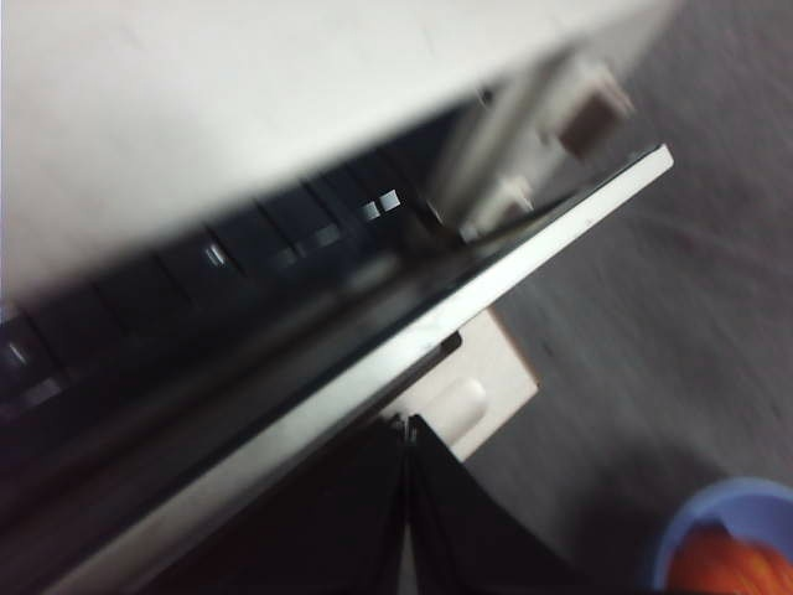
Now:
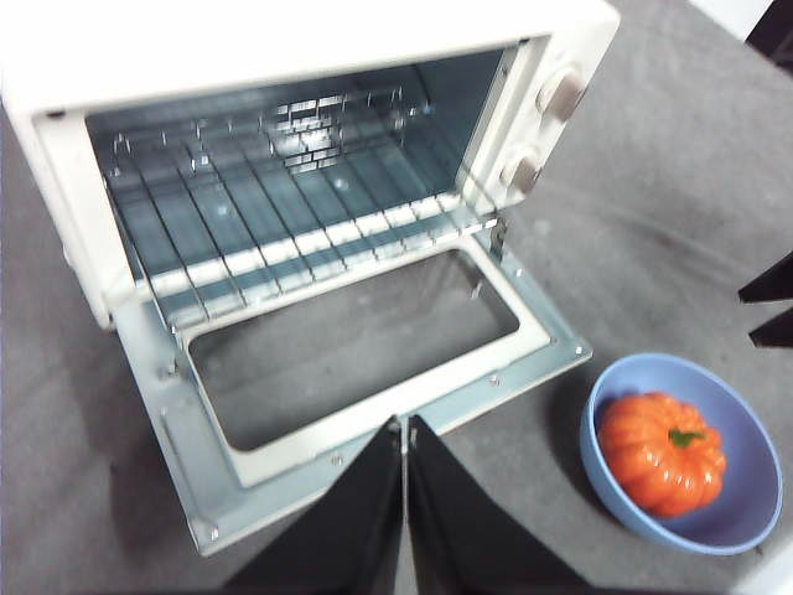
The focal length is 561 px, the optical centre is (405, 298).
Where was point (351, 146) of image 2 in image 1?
hidden
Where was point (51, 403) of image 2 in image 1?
out of view
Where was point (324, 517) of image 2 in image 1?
on the gripper
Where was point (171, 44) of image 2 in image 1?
out of view
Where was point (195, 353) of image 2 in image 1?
out of view
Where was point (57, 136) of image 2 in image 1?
out of view
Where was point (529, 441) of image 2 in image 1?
out of view
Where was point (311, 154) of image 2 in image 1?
hidden
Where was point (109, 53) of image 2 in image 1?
out of view
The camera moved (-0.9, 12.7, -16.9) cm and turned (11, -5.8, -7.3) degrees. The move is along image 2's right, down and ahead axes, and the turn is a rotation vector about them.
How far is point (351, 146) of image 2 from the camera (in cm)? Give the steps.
Match in image 1: hidden, so can't triangulate
Estimated depth ≈ 51.7 cm
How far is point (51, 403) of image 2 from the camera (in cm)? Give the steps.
Match in image 1: out of view, so can't triangulate
Estimated depth ≈ 35.7 cm
